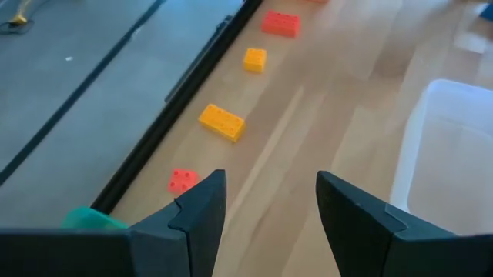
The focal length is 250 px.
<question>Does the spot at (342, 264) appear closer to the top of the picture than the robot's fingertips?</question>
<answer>No.</answer>
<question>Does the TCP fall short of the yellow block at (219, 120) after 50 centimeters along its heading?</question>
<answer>No.</answer>
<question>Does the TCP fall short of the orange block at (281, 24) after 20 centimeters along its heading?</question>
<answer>Yes.</answer>
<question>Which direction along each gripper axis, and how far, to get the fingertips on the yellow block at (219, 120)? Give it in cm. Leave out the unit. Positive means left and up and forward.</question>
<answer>5.4, -4.3, 26.5</answer>
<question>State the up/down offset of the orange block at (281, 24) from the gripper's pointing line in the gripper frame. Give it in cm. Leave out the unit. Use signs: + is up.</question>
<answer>10.1</answer>
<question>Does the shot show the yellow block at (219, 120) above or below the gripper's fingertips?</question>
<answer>Above.</answer>
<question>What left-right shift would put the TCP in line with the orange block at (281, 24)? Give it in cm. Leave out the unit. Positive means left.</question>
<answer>-4.8</answer>
